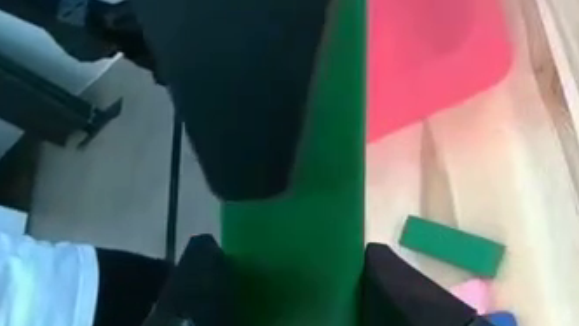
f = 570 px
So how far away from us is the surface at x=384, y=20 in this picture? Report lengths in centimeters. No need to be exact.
Approx. 53 centimeters

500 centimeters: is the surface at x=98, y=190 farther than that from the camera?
No

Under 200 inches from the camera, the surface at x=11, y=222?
Yes

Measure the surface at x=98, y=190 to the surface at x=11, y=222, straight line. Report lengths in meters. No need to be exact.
Approx. 0.90 meters

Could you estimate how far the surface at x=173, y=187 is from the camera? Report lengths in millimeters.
Approx. 2402 millimeters

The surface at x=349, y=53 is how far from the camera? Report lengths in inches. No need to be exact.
Approx. 3 inches

